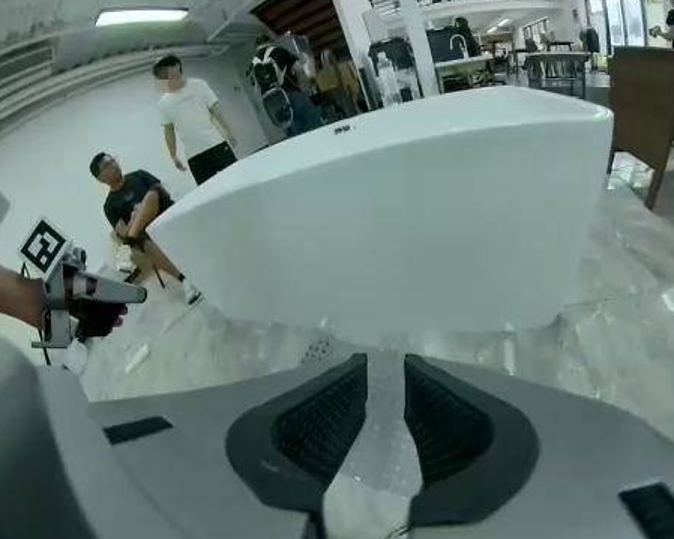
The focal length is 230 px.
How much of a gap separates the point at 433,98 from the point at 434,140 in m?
0.68

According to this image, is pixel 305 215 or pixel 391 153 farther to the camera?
pixel 305 215

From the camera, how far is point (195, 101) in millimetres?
1461

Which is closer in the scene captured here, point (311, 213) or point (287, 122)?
point (311, 213)

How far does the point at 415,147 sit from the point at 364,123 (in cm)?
70.8

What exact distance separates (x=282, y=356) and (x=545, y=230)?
887mm

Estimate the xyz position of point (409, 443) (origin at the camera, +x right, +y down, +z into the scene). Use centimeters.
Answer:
(15.4, 43.0, 46.4)

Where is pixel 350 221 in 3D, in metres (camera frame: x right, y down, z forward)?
(0.025, -0.094, 0.436)

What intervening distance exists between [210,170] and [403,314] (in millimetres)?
2005

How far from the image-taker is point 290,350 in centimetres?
84.7

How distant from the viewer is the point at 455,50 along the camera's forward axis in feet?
5.72

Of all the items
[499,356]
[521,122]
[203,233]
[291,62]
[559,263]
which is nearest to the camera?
[521,122]

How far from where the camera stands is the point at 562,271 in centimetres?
33.6

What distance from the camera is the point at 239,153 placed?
3.92 m

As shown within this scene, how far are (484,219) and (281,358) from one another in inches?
31.70

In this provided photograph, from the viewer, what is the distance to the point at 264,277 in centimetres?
70.6

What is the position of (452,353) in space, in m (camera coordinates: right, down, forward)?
(0.320, 0.250, 0.576)

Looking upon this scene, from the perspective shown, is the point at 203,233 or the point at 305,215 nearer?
the point at 305,215

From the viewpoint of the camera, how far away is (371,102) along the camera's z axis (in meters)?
2.74

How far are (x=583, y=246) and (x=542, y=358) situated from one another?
33.6 cm

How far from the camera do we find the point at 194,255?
2.588 ft

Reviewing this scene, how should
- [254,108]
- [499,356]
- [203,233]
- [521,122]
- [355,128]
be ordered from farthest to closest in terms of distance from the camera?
[254,108] → [355,128] → [203,233] → [499,356] → [521,122]

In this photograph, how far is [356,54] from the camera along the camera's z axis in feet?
7.57
